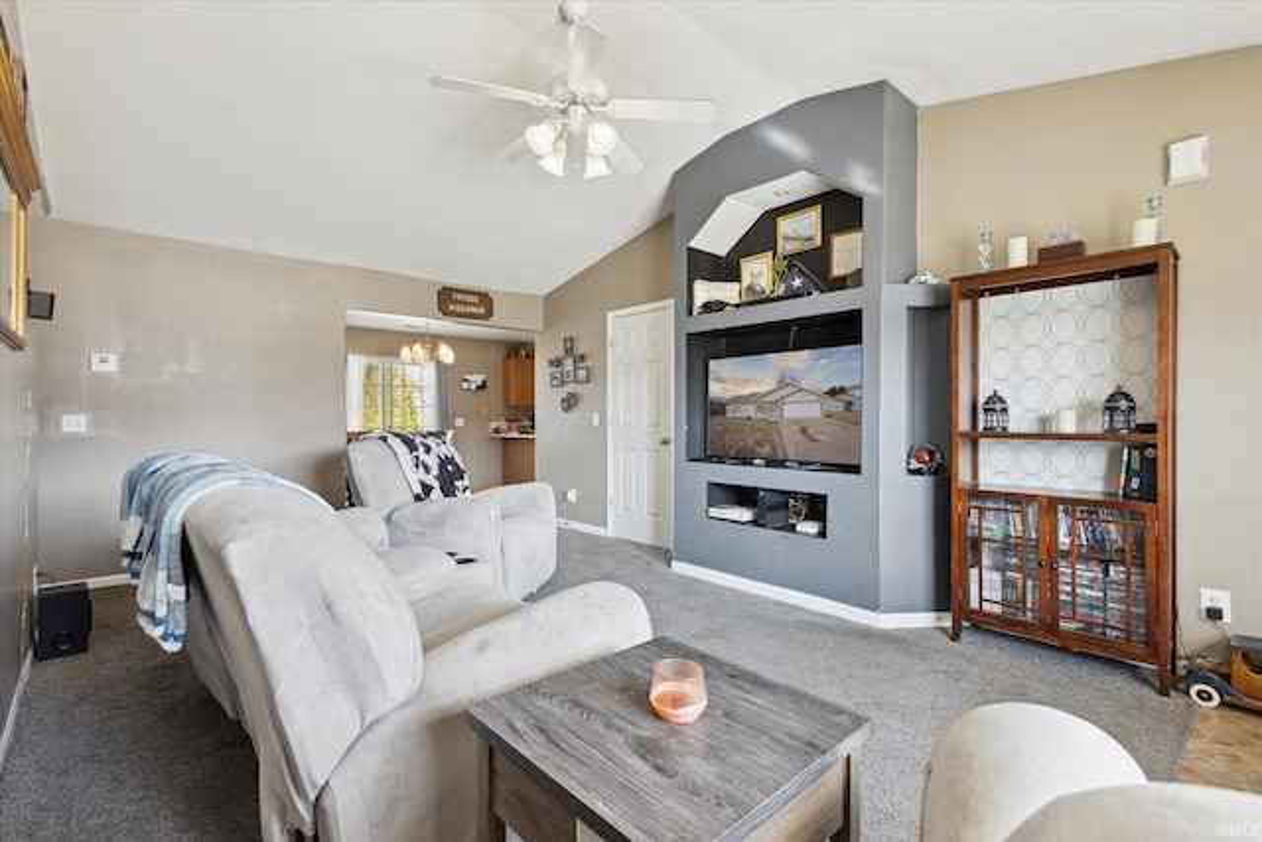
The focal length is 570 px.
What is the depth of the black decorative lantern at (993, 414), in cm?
287.7
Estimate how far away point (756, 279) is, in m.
3.938
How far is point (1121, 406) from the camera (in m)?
2.521
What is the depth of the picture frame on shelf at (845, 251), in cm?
347.9
